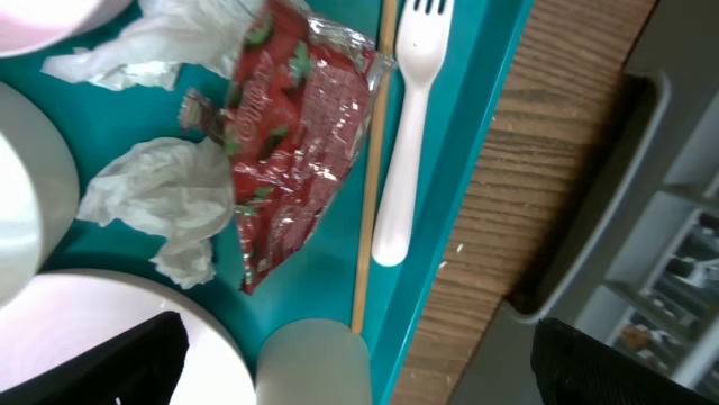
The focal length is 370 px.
Using the gripper's own axes, the move from the fingertips to the small round white bowl at (38, 174) is 5 inches left, 1 inch up and 3 inches forward.
The end effector points straight at the teal plastic tray at (106, 119) after shifting 5 inches left and 1 inch up.
In the pointing direction, the distance still to close between the jaws and the round white plate at (75, 307) is 4 inches.
Horizontally, the round white plate at (75, 307) is offset from the gripper to the left.
